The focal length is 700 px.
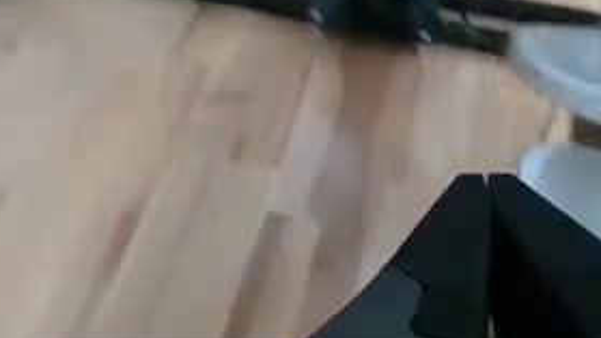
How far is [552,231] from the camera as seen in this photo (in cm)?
8.1

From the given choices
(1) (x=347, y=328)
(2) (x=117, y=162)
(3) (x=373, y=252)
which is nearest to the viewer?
(1) (x=347, y=328)

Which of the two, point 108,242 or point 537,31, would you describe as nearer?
point 537,31

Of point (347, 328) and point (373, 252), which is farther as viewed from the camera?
point (373, 252)

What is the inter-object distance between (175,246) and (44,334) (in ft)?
0.327

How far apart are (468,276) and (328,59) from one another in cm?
60.7

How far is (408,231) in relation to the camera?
0.555 meters

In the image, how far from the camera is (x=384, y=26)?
0.672m

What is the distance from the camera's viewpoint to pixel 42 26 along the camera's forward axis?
68.9 cm

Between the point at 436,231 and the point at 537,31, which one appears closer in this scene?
the point at 436,231

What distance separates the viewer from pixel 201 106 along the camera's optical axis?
0.632 metres

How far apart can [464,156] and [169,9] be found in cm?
32.6

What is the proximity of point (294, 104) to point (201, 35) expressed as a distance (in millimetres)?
125

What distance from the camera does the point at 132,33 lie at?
0.687 meters

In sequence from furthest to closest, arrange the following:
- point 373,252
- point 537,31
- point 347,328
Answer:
point 373,252
point 537,31
point 347,328

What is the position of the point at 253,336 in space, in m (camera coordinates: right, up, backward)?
(-0.029, -0.114, -0.508)

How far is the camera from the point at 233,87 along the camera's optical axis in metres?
0.646

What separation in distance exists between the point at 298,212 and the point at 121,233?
0.130 m

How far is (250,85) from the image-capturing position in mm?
647

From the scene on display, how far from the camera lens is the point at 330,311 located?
0.517m

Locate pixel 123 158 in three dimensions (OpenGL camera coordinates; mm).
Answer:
(-139, 11, -599)

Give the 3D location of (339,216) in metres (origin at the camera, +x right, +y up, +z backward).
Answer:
(0.033, -0.037, -0.564)

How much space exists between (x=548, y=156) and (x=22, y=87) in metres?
0.465
